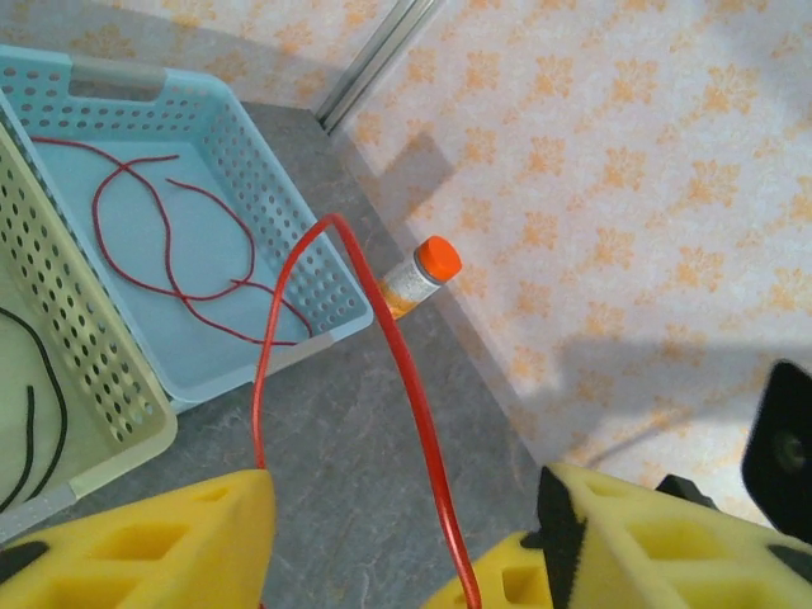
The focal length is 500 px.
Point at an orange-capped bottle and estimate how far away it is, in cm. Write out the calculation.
Position in the image: (435, 263)
Endpoints: (406, 260), (432, 292)
Apparent span = √((432 − 406)² + (292 − 260)²) = 41 px
Actual span ≈ 4.6 cm
Distance = focal length × actual span ÷ apparent span = 500 × 4.6 ÷ 41 = 56.1 cm
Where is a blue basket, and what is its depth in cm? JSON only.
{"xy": [187, 114], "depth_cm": 50.0}
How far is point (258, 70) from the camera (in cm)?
62.7
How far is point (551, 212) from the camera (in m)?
0.640
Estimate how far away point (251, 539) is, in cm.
8.3
